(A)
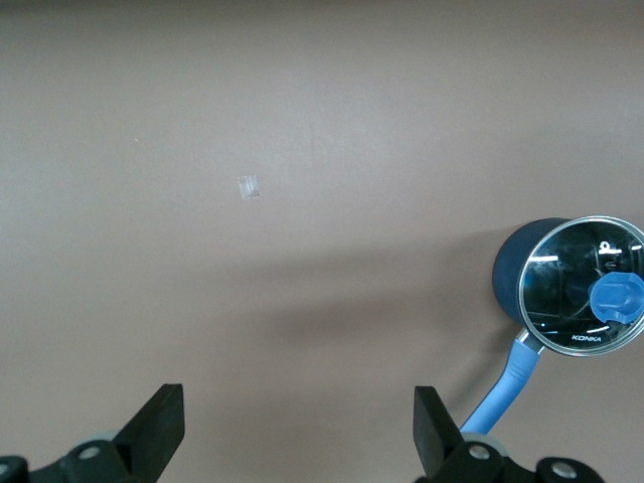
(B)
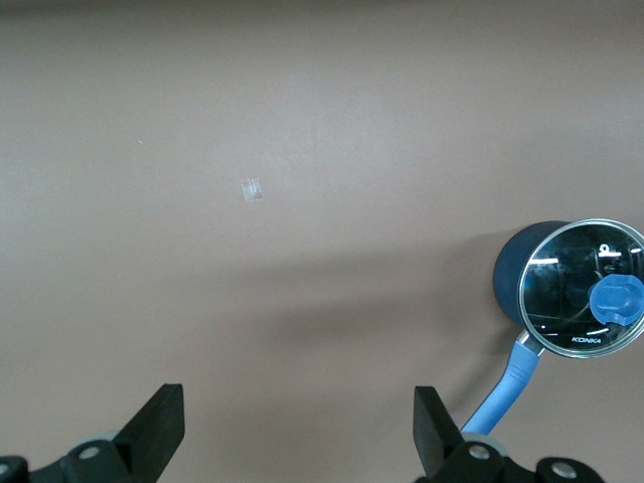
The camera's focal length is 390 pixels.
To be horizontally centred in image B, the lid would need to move left.
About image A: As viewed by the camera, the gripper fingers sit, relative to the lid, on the left.
